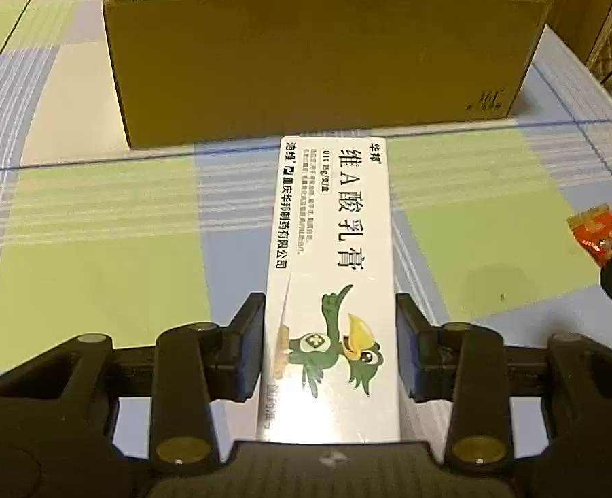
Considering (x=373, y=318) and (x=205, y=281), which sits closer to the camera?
(x=373, y=318)

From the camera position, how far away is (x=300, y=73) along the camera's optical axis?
352mm

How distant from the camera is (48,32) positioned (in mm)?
467

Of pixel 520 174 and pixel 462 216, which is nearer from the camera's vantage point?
pixel 462 216

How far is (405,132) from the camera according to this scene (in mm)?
421

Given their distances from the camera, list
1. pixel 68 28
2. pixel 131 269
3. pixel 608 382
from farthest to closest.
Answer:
pixel 68 28 → pixel 131 269 → pixel 608 382

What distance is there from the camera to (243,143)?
0.397m

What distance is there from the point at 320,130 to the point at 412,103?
0.262 feet

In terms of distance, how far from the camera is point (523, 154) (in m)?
0.419

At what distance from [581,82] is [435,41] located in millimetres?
268

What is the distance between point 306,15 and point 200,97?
0.323ft

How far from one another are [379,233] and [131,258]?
0.723ft

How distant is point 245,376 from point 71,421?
0.164ft

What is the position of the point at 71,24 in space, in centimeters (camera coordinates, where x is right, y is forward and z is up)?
(-26.4, 47.8, 23.8)

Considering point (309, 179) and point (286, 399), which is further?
point (309, 179)

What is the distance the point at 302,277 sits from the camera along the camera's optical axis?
0.150 m

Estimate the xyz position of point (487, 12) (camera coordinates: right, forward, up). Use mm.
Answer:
(135, 331, 174)

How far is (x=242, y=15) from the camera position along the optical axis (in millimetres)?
300

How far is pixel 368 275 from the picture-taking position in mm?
150

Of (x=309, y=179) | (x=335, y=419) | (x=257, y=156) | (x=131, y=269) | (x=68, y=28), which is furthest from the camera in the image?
(x=68, y=28)

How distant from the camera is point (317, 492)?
0.058 meters

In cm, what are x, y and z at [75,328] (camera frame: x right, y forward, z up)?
(-14.3, 29.1, -5.2)

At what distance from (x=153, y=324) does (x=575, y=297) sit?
0.949ft
